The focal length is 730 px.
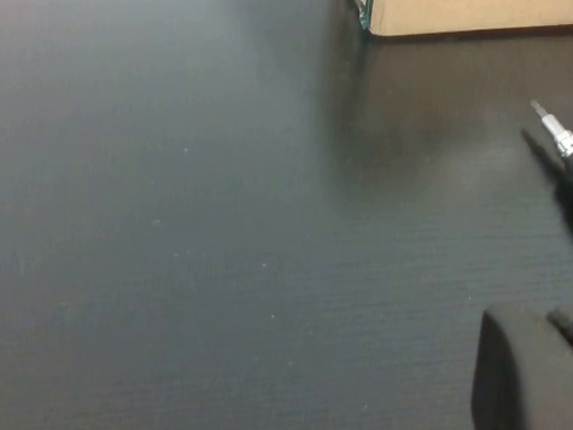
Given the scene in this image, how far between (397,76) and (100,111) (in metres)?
0.174

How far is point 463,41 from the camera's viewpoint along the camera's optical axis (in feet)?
1.555

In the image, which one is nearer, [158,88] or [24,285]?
[24,285]

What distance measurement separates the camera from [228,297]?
0.295m

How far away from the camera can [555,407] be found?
3.24 inches

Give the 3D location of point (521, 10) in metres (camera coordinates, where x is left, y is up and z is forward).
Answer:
(-0.149, 0.131, 0.475)

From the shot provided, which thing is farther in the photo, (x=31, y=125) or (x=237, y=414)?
(x=31, y=125)

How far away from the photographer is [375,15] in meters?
0.463

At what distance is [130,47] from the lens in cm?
44.8

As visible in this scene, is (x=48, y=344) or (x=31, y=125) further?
(x=31, y=125)

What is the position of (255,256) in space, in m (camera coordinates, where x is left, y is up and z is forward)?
(0.013, -0.018, 0.314)

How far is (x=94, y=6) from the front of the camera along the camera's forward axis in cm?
48.8

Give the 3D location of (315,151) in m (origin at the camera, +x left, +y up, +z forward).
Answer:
(-0.015, 0.033, 0.375)

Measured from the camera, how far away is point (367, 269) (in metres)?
0.312

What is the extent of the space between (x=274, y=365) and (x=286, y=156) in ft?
0.428

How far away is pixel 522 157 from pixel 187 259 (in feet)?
0.602

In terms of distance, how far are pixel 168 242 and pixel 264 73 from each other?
15.5cm

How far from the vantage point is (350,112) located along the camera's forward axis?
15.93 inches

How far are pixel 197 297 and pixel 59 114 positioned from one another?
15.4 centimetres

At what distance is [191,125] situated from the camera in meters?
0.387

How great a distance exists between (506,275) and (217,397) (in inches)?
5.30
